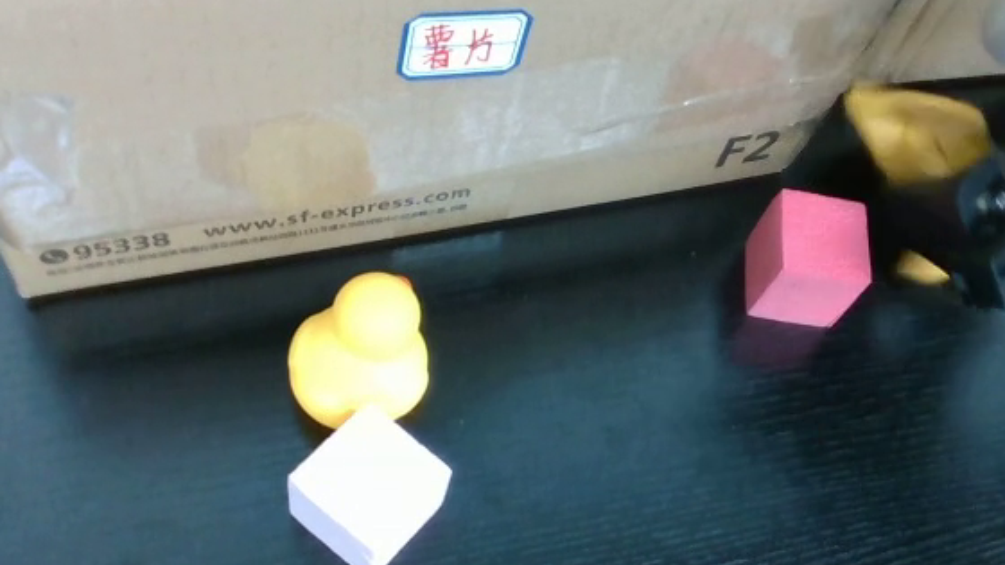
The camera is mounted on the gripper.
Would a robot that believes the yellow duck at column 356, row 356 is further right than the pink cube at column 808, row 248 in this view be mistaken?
yes
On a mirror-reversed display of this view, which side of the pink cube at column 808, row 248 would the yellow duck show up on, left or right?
right
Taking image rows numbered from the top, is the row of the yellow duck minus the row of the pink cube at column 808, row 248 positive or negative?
positive
